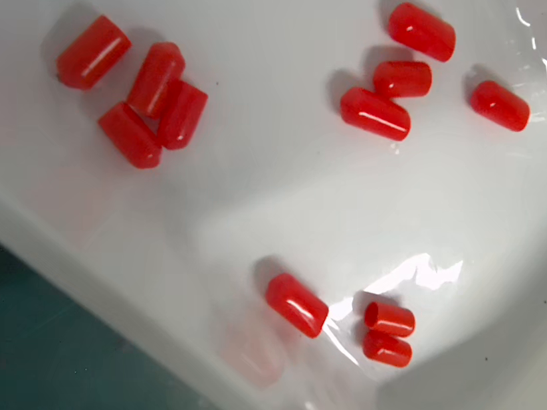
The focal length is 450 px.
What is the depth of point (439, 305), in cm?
17.9
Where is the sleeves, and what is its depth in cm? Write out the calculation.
Location: (152, 97)
Edge pixels: (141, 115), (174, 45)
Size in the image = √((174 − 141)² + (115 − 45)²) = 77 px
Physical size ≈ 2.0 cm
Depth = focal length × physical size / size in the image = 450 × 2.0 / 77 = 11.7 cm
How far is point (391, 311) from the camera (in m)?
0.17
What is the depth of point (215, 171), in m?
0.14
